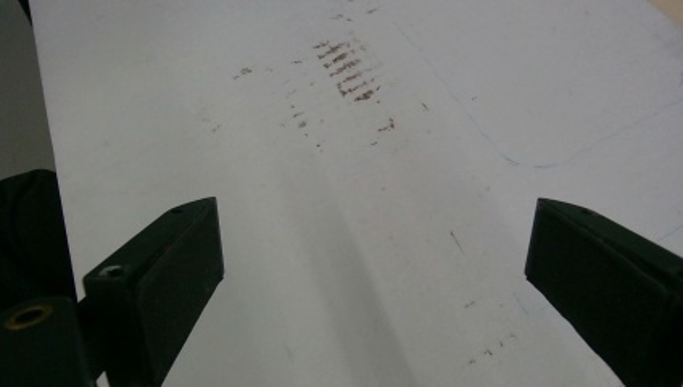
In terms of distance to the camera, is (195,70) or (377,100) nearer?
(377,100)

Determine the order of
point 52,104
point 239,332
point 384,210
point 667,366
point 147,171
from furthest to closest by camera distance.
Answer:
point 52,104 → point 147,171 → point 384,210 → point 239,332 → point 667,366

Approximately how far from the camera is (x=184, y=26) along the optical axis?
12.50 inches

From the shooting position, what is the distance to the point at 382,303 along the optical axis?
0.703ft

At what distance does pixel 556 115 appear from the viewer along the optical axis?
0.26 m

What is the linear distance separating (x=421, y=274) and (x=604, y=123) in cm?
18.1

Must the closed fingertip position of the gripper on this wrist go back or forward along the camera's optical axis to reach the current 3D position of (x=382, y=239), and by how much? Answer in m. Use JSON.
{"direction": "forward", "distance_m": 0.118}

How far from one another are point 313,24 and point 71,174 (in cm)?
22.9

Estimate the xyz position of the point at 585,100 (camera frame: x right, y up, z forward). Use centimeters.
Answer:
(18.7, 7.0, 26.5)

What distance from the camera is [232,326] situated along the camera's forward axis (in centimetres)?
21.3

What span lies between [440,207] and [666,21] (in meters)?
0.26

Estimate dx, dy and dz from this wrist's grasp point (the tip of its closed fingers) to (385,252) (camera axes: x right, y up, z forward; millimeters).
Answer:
(20, -32, 114)

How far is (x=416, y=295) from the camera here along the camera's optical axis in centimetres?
21.5

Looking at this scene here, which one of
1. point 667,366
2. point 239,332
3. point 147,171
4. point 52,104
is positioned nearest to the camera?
point 667,366

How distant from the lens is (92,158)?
26.7cm

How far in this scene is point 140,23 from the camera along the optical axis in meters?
0.32

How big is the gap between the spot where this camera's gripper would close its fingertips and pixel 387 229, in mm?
124

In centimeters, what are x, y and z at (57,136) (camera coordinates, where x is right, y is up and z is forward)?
(-22.6, 4.5, 27.6)

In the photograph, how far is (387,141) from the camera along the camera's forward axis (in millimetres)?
260

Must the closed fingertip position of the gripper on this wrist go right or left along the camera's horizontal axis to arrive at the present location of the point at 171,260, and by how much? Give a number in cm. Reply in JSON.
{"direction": "left", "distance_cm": 4.3}

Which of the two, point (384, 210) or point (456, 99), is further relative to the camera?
point (456, 99)

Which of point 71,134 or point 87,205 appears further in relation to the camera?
point 71,134

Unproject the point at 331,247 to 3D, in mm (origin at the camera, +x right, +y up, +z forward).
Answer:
(-6, -36, 230)

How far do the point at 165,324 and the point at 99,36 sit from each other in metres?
0.35

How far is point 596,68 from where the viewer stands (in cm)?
27.7

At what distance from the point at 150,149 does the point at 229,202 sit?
81mm

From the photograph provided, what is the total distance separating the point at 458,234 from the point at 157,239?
0.638 feet
